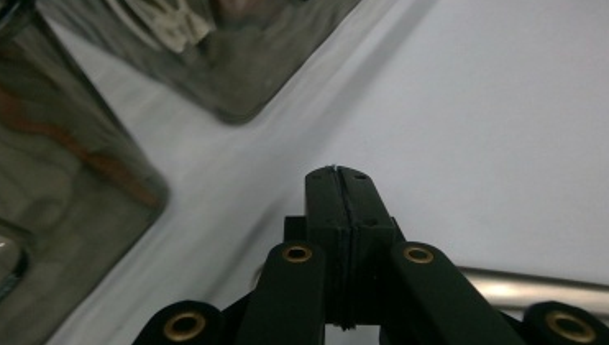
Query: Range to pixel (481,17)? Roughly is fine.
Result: Roughly 17 cm.
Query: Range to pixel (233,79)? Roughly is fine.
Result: Roughly 12 cm.
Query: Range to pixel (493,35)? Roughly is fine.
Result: Roughly 16 cm.
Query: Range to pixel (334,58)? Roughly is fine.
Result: Roughly 15 cm.
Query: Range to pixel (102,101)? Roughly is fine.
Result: Roughly 8 cm.
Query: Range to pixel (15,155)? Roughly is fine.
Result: Roughly 7 cm.
